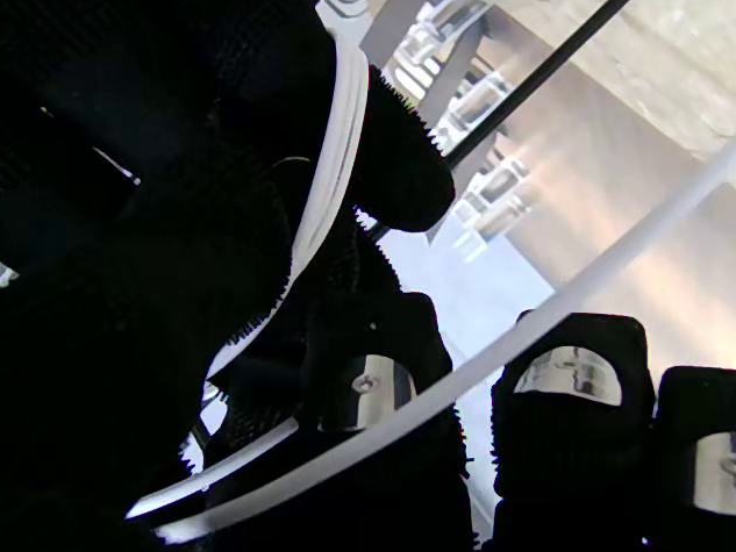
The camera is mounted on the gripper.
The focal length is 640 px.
> Is the spot at pixel (x=617, y=293) farther from the camera than the spot at pixel (x=731, y=92), or is it the other way around?
The spot at pixel (x=617, y=293), I'd say.
> How far away does the spot at pixel (x=454, y=242) sit from the point where this was shot?
20.4 inches.
> the depth at the spot at pixel (x=697, y=294)?
16.8 inches, roughly.
> Estimate depth: the spot at pixel (x=243, y=274).
It's 3.1 inches away.
